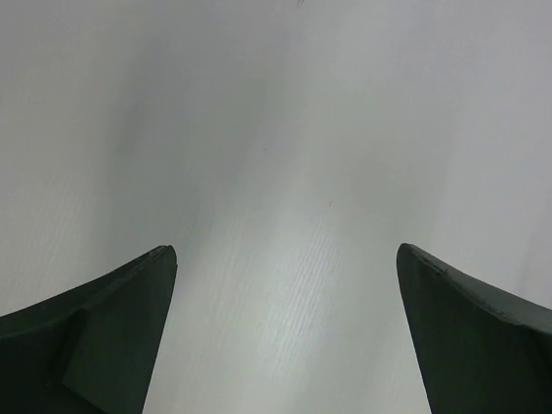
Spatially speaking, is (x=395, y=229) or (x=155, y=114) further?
(x=395, y=229)

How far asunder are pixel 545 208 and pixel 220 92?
1.341 ft

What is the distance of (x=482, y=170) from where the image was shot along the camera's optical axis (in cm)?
42.6

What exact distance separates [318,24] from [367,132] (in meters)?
0.114

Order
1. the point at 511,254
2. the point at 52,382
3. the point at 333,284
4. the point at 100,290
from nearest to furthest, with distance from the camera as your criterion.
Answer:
the point at 52,382 < the point at 100,290 < the point at 333,284 < the point at 511,254

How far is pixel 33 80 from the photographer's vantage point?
305mm

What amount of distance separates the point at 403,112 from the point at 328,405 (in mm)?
318

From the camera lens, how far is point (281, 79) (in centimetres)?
35.5

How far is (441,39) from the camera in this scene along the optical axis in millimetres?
397

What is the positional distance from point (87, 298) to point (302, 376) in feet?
1.138

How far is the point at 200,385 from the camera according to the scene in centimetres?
36.7

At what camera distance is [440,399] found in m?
0.107

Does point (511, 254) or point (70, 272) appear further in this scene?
point (511, 254)

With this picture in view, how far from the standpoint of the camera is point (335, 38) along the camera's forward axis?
0.366 metres

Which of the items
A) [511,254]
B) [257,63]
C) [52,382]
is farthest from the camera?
[511,254]

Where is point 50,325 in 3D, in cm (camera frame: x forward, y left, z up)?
(7.3, 4.3, -2.2)

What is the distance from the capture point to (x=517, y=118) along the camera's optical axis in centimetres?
43.2

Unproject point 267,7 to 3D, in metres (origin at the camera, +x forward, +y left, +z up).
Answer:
(0.346, 0.008, 0.182)

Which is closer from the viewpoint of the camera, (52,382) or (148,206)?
(52,382)

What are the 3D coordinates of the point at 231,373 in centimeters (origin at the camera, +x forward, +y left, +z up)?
(37.3, 4.3, -16.1)

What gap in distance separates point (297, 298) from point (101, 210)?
7.84 inches

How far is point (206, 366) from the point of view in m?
0.366

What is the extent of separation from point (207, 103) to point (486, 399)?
0.310m
